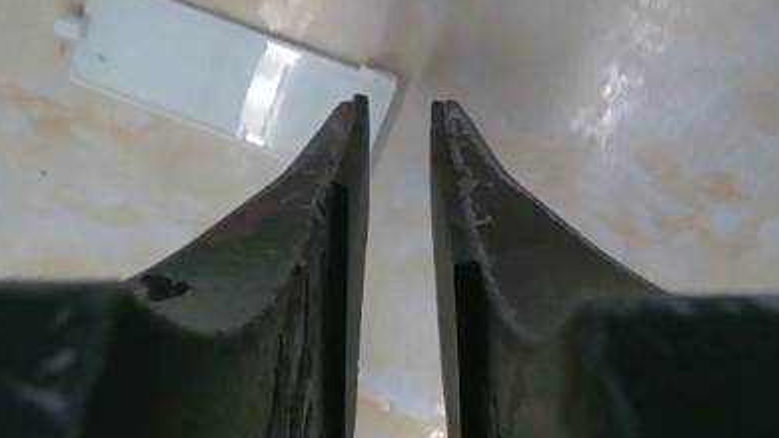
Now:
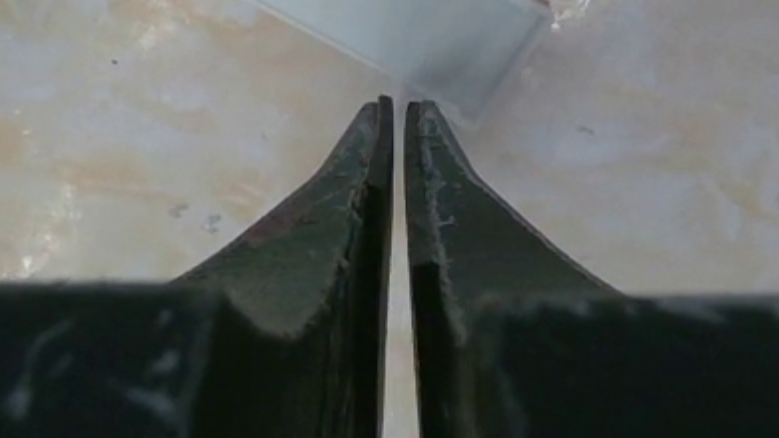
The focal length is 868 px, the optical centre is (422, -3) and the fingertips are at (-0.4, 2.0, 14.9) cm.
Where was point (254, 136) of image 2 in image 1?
[171, 222]
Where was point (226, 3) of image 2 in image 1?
[122, 109]
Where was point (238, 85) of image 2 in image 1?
[148, 178]
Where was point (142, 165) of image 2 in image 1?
[85, 258]
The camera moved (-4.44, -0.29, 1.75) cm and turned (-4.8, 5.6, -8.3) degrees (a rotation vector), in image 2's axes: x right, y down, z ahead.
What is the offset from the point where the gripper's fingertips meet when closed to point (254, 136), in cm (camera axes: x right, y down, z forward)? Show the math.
Match in image 1: (171, 222)
Lens distortion: small
With the camera's turn undone = (171, 222) rotated by (4.8, -5.6, 8.3) degrees = (56, 107)
Parallax in x = 56 - 254 = -198 px
Pixels from centre = 56 - 422 = -366 px
Depth = (focal length · move right - pixels from centre · move ahead) / parallax = (868 · (-4.44) - (-366) · 1.75) / (-198) = (-3853.92 - (-640.5)) / (-198) = -3213.42 / (-198) = 16.2 cm
Right of the camera = (x - centre x) · depth / focal length = (254 - 422) · 16.2 / 868 = -3.1 cm
Down from the camera = (y - centre y) · depth / focal length = (136 - (-3)) · 16.2 / 868 = 2.6 cm
From the fingertips = (right, down, depth) - fingertips = (-3.1, 2.6, 16.2) - (-0.4, 2.0, 14.9) = (-2.7, 0.6, 1.3) cm
Would the fingertips close on that exact spot? maybe
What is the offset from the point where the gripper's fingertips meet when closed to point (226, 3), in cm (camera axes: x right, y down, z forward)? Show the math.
Match in image 1: (122, 109)
Lens distortion: small
With the camera's turn undone = (122, 109) rotated by (4.8, -5.6, 8.3) degrees = (17, -13)
Parallax in x = 17 - 226 = -209 px
Pixels from centre = 17 - 422 = -405 px
Depth = (focal length · move right - pixels from centre · move ahead) / parallax = (868 · (-4.44) - (-405) · 1.75) / (-209) = (-3853.92 - (-708.75)) / (-209) = -3145.17 / (-209) = 15.0 cm
Right of the camera = (x - centre x) · depth / focal length = (226 - 422) · 15.0 / 868 = -3.4 cm
Down from the camera = (y - centre y) · depth / focal length = (3 - (-3)) · 15.0 / 868 = 0.1 cm
From the fingertips = (right, down, depth) - fingertips = (-3.4, 0.1, 15.0) - (-0.4, 2.0, 14.9) = (-3.0, -1.9, 0.1) cm
Would the fingertips close on that exact spot? no
